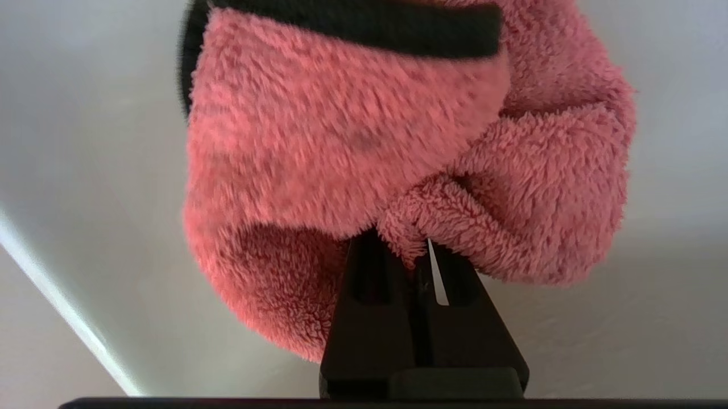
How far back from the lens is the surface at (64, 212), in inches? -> 4.5 inches
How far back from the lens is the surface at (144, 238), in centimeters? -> 12.7 centimeters
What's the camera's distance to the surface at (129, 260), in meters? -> 0.127 meters
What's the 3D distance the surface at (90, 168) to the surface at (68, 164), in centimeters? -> 0.5 centimeters
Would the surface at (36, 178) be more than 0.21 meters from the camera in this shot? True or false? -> False
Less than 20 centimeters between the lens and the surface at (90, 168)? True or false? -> True
